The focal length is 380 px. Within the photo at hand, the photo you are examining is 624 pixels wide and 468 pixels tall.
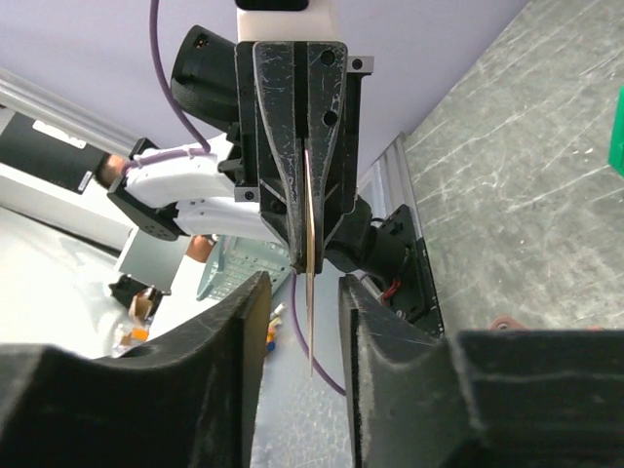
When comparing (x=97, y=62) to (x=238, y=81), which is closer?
(x=238, y=81)

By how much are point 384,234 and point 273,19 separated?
34.5 centimetres

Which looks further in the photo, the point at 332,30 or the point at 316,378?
the point at 316,378

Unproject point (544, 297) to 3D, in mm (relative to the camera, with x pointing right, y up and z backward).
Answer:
(197, -58, -333)

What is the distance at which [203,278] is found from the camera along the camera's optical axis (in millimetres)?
1012

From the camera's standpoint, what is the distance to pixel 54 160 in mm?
903

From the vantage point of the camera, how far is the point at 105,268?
2965 mm

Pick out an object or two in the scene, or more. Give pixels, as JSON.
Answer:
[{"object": "card", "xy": [309, 283]}]

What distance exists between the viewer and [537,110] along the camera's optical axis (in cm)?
43.6

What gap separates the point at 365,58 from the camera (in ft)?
0.722

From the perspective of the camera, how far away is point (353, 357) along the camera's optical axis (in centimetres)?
11.1

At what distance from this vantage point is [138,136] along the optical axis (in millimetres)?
756

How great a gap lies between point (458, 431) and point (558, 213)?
0.382 m

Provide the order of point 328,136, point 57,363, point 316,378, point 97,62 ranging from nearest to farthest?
1. point 57,363
2. point 328,136
3. point 316,378
4. point 97,62

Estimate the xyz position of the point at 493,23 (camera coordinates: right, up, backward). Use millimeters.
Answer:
(267, 317, -579)

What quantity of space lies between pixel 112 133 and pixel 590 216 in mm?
777

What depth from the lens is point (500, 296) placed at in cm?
37.4

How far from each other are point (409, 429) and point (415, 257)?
46.8 cm
